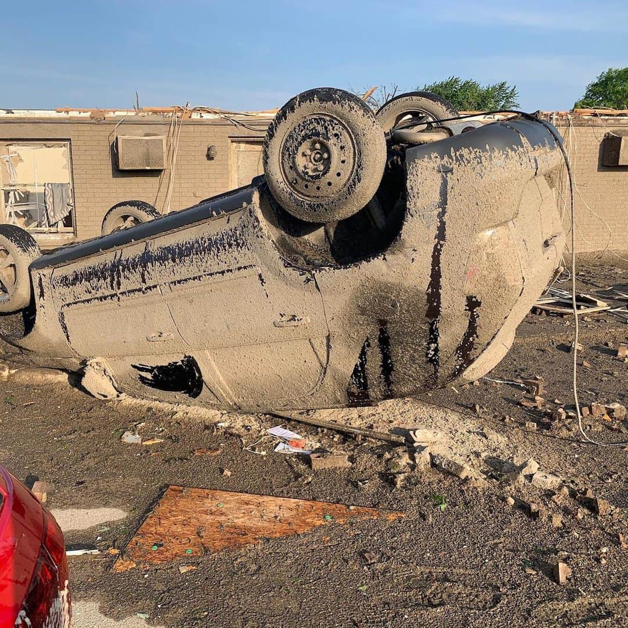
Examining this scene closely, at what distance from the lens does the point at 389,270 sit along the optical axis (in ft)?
11.1

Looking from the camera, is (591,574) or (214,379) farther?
(214,379)

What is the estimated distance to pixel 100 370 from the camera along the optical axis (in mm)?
4809

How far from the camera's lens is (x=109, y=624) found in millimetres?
2512

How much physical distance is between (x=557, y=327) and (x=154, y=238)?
17.4ft

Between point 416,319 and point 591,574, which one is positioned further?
point 416,319

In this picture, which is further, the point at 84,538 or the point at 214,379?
the point at 214,379

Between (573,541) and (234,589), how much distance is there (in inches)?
67.9

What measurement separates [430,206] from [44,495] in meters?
2.86

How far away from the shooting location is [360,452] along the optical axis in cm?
411

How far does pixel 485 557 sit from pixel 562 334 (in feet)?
15.3

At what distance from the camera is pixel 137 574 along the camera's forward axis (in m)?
2.85

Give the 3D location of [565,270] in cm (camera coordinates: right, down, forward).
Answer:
(463, -81, 1091)

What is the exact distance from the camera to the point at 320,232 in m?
3.80

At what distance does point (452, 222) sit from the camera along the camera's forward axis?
323cm

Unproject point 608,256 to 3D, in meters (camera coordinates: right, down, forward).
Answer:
(6.51, -1.27, 13.09)

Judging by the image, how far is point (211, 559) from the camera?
9.74ft

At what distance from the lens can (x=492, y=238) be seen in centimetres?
323

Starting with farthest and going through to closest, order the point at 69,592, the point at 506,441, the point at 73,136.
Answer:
1. the point at 73,136
2. the point at 506,441
3. the point at 69,592

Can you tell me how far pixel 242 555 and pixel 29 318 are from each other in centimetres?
329

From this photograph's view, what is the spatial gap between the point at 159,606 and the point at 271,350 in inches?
68.7

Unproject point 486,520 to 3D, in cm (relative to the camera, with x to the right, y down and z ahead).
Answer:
(95, 113, 325)

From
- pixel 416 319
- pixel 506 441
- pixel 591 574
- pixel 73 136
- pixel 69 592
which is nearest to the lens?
pixel 69 592
